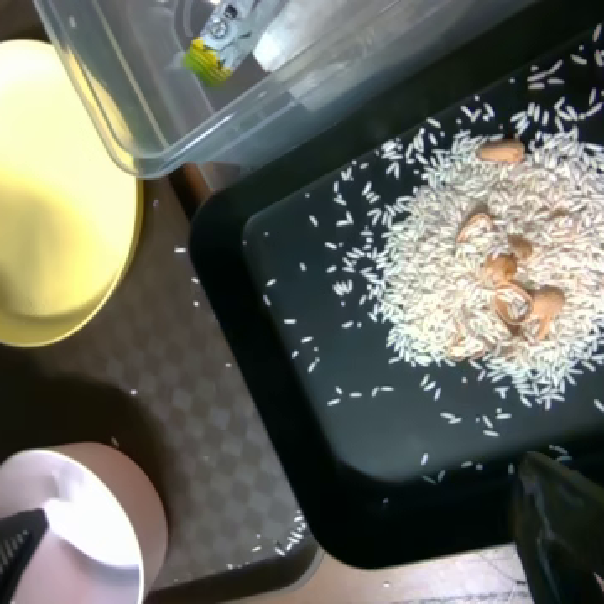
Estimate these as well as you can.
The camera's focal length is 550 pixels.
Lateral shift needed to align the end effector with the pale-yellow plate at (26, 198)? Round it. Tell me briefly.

Approximately 0.14 meters to the left.

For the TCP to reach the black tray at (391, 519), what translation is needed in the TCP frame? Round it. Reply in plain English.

Roughly 0.08 meters to the right, 0.14 meters down and 0.13 meters forward.

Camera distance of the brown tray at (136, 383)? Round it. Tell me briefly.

Roughly 0.33 meters from the viewpoint.

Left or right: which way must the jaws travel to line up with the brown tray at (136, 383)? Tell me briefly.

Easy: left.

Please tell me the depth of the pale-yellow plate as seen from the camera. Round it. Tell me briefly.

Somewhere near 0.35 meters.

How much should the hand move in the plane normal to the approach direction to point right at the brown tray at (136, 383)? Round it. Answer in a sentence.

The in-plane displacement from the gripper axis to the brown tray at (136, 383) amounts to 0.06 meters to the left and 0.11 meters down.

